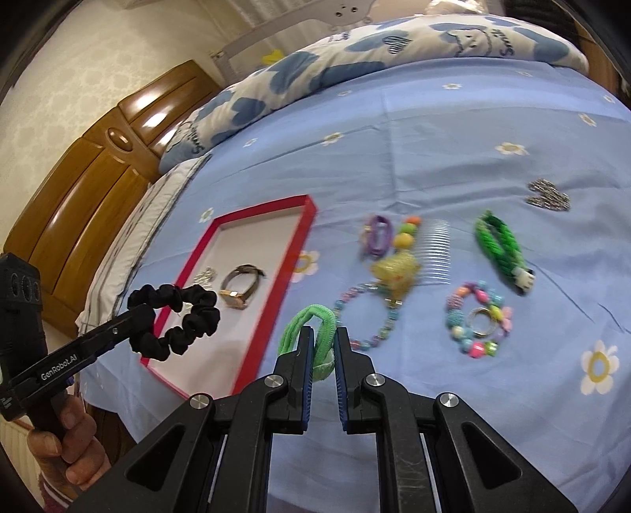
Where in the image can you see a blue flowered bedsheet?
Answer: <433, 137>
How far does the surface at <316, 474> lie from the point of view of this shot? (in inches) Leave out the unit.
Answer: 5.5
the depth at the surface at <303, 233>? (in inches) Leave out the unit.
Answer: 11.7
